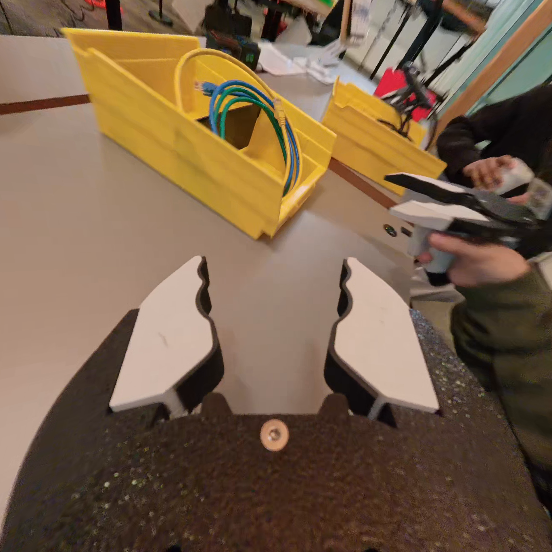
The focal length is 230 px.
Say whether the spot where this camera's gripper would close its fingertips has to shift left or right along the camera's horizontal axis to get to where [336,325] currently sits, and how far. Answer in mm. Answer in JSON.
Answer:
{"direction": "right", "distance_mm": 21}

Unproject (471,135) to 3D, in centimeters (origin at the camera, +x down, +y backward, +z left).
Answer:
(-49.3, -81.2, -68.7)

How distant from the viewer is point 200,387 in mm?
68

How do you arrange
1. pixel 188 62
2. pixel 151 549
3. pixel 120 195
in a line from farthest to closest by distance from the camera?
pixel 188 62, pixel 120 195, pixel 151 549

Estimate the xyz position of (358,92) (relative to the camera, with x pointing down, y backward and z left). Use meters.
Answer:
(-0.464, -0.584, -0.208)

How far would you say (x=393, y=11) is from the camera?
206.9 cm

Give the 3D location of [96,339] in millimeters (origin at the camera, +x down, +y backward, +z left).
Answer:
(53, -194, 151)

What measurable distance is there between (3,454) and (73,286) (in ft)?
0.40

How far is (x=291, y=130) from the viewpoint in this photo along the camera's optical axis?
0.38 m

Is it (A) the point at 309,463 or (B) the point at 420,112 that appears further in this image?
(B) the point at 420,112

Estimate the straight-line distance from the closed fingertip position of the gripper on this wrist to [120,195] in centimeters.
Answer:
24.9

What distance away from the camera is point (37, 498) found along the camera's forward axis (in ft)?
0.14

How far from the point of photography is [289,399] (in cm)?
22.6

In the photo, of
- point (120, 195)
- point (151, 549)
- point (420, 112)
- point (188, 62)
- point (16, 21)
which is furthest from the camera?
point (16, 21)

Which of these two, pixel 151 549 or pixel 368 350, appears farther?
pixel 368 350

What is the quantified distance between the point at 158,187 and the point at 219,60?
0.25m

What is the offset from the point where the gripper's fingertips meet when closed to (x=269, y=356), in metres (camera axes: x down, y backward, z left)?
(0.094, -0.098, 0.006)

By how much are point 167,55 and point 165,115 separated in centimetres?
18.7

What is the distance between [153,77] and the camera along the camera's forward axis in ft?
1.13

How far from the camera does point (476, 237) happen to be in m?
0.25

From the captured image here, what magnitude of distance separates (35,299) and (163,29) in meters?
3.66

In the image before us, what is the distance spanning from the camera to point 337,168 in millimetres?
536

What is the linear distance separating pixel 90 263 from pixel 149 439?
23.9cm

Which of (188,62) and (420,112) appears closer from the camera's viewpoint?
(188,62)

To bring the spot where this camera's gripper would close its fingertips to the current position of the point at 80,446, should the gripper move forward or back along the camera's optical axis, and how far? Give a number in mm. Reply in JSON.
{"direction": "back", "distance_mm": 93}

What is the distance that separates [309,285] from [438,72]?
3.07 metres

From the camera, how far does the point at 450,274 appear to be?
300mm
